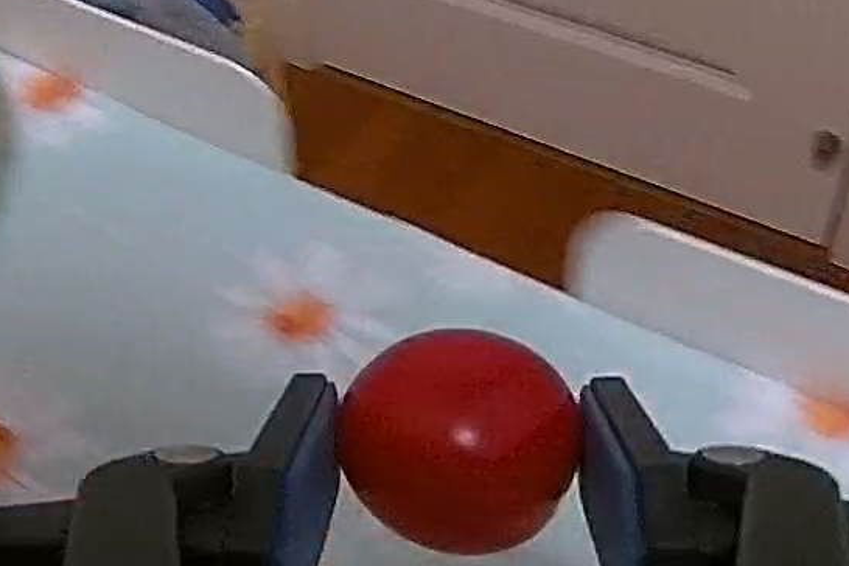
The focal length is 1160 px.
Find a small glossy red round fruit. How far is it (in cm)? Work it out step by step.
Pixel: (454, 433)
Edges: (458, 330), (458, 552)
Span in pixels = 552 - 330 = 222 px
True span: about 2.7 cm
Distance = focal length * true span / span in pixels = 1160 * 2.7 / 222 = 14.1 cm
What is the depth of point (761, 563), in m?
0.079
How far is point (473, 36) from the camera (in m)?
1.522
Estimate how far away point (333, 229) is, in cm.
35.8
